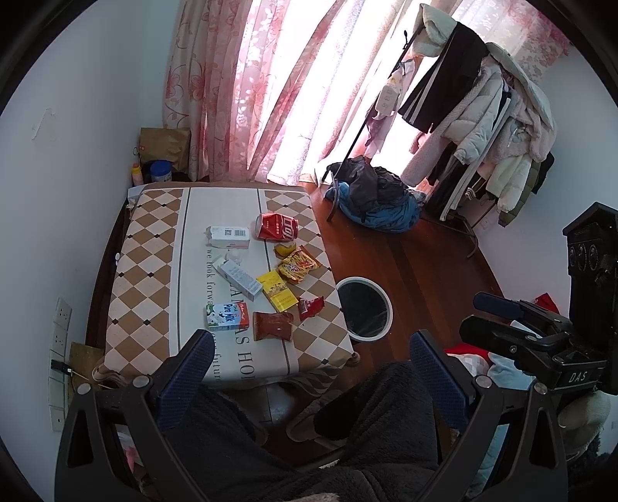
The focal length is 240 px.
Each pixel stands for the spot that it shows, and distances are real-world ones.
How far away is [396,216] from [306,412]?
3.864 feet

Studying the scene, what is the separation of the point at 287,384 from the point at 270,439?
23.1cm

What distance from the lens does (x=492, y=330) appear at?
10.5 cm

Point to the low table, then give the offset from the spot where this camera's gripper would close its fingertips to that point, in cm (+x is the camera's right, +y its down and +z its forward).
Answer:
(155, 247), offset (-38.9, -7.2, 37.6)

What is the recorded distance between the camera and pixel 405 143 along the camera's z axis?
4.656ft

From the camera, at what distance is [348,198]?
52.60 inches

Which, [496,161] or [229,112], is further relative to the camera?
[496,161]

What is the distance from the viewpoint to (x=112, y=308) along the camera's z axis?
0.387 meters

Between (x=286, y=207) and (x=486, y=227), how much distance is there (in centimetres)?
195.7

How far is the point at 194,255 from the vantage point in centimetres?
53.3

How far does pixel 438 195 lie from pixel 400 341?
91.5 centimetres

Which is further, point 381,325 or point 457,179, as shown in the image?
point 457,179

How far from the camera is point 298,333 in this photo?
507mm

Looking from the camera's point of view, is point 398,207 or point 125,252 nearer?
point 125,252

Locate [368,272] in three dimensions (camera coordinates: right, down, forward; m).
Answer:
(0.326, 0.054, 1.289)

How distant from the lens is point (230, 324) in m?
0.442

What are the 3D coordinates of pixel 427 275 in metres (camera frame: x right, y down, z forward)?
(0.782, 0.088, 1.440)

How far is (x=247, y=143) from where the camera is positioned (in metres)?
1.089
